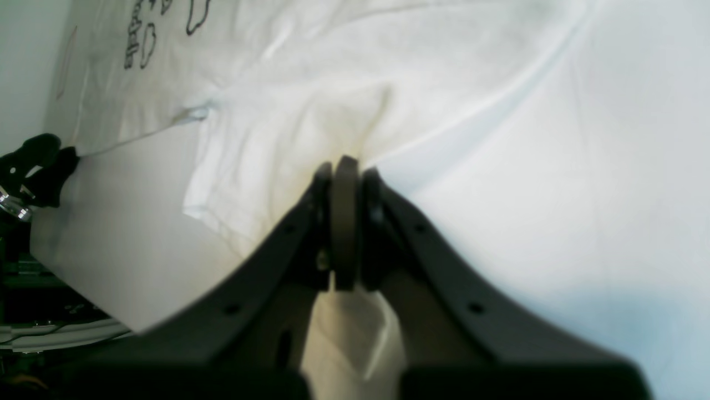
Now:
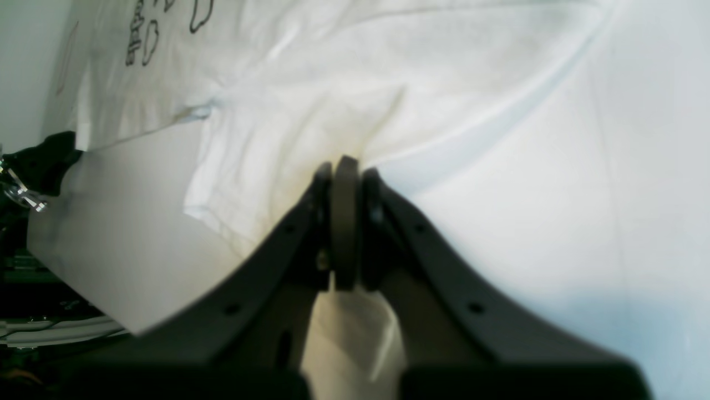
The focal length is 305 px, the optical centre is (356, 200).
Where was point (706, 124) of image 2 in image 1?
[698, 114]
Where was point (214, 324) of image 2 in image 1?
on the gripper
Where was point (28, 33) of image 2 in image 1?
[28, 39]
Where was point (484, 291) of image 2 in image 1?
on the gripper
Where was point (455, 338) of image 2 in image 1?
on the gripper
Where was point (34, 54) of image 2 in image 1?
[35, 60]
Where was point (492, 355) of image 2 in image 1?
on the gripper
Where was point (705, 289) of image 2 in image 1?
[699, 279]
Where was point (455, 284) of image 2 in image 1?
on the gripper
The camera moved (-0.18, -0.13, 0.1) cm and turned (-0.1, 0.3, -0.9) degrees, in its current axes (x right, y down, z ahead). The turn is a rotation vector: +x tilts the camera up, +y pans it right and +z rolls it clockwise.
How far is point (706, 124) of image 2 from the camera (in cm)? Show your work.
Match in image 1: (698, 114)
Lens distortion: too large to triangulate
Depth by eye ≈ 7.7 cm
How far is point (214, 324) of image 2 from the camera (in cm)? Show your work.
Match in image 1: it moves with the camera, so can't triangulate
Depth by eye ≈ 5.5 cm
